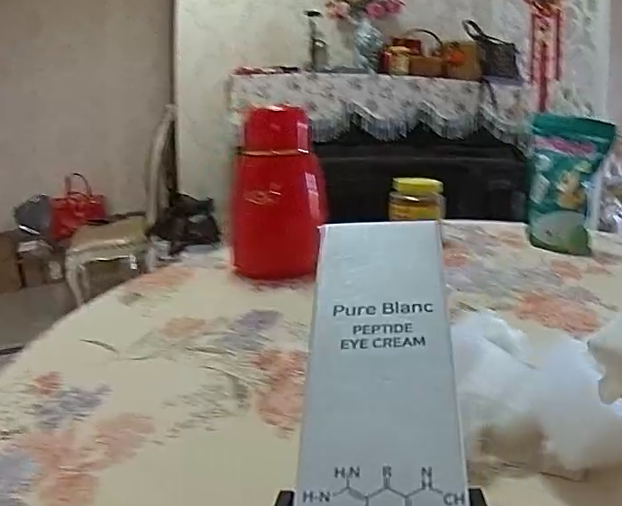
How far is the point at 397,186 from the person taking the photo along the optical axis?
36.93 inches

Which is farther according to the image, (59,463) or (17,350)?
(17,350)

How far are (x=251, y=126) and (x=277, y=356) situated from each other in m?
0.366

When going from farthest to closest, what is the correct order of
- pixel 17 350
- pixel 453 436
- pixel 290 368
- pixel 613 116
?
pixel 613 116, pixel 17 350, pixel 290 368, pixel 453 436

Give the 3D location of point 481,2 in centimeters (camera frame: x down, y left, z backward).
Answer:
(-154.7, -94.6, -298.8)

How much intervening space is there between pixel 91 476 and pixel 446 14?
317.4 cm

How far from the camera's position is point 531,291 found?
2.248 ft

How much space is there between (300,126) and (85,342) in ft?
1.308

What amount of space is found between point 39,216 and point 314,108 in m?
2.354

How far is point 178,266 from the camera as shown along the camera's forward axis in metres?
0.854

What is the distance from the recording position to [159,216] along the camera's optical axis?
2.658m

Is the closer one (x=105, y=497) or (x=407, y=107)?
(x=105, y=497)

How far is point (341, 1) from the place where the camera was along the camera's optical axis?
2664mm

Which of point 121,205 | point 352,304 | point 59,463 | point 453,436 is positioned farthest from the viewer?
point 121,205

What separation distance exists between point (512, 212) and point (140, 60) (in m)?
2.780

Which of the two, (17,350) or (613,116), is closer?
(17,350)

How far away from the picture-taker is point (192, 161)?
2.789 m

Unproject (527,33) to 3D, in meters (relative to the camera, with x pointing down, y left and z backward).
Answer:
(-1.259, -1.124, -2.737)

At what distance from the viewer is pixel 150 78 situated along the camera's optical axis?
12.588 ft

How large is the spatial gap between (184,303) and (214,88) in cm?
229.3

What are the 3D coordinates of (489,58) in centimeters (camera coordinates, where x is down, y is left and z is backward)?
(-108.5, -91.2, -276.6)

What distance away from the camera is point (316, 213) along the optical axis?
0.773 m

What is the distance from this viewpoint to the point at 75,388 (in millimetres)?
463
